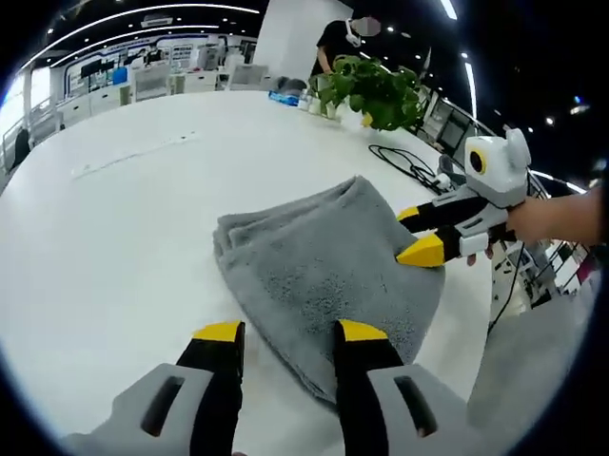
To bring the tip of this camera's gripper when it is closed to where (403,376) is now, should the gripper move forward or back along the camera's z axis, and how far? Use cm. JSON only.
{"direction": "back", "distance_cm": 7.2}

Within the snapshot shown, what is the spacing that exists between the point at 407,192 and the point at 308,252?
0.347 metres

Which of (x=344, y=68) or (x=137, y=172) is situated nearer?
(x=137, y=172)

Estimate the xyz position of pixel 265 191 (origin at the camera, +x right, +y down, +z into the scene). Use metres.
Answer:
(-0.043, -0.052, 0.255)

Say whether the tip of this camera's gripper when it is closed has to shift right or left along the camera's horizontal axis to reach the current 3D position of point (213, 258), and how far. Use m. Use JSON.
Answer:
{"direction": "left", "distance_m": 0.073}

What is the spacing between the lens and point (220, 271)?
162 millimetres

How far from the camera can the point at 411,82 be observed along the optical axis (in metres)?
0.437

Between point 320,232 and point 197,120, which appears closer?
point 320,232

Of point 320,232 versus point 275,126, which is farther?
point 275,126

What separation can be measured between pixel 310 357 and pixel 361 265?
3.34 inches

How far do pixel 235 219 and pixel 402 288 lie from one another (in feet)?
0.504

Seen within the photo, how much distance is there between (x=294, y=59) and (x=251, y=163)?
122.70 inches

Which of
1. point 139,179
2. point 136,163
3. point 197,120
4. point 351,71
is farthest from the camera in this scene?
point 351,71

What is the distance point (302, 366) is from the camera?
10.9 cm

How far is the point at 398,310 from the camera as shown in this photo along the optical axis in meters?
0.138

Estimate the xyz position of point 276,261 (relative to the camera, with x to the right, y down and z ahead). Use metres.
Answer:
(-0.015, 0.021, 0.142)

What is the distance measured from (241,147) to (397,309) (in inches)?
13.31

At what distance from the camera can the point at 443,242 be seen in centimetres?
15.7

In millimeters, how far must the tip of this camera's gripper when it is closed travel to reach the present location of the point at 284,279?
22

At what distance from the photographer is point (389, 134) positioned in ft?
2.885

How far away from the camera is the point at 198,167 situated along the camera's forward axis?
0.258m

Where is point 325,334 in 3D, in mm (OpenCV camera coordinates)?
(19, 69, 122)

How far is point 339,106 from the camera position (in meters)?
0.569

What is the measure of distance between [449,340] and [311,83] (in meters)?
0.789

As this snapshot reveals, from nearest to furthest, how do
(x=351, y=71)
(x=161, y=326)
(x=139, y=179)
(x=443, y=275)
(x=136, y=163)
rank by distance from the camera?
(x=161, y=326)
(x=443, y=275)
(x=139, y=179)
(x=136, y=163)
(x=351, y=71)

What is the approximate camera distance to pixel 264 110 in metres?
0.563

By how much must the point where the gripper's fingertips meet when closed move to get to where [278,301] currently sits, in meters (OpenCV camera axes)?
(-0.011, -0.005, 0.003)
